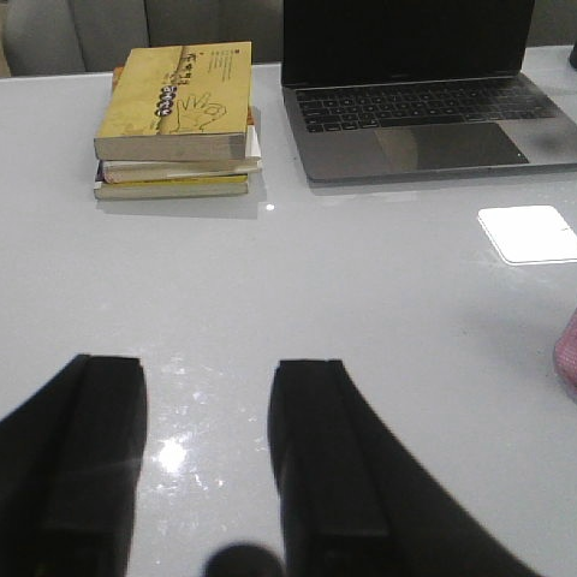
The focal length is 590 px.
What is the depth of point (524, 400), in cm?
39.9
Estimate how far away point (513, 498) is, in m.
0.350
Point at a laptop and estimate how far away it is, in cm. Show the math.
Location: (403, 90)
Edge pixels: (283, 91), (541, 91)
Span in pixels = 541 − 283 = 258 px
True span ≈ 30.3 cm
Distance from the camera = focal length × true span ÷ span in pixels = 590 × 30.3 ÷ 258 = 69.3 cm
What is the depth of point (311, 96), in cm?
71.9
